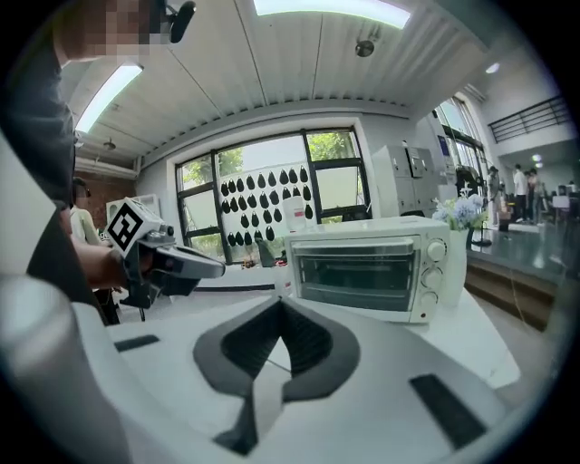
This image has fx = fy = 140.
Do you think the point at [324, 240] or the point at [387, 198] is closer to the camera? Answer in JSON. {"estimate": "point at [324, 240]"}
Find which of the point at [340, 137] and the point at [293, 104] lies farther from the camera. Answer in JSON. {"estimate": "point at [340, 137]"}
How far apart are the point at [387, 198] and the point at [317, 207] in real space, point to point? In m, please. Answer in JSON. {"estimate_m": 1.06}
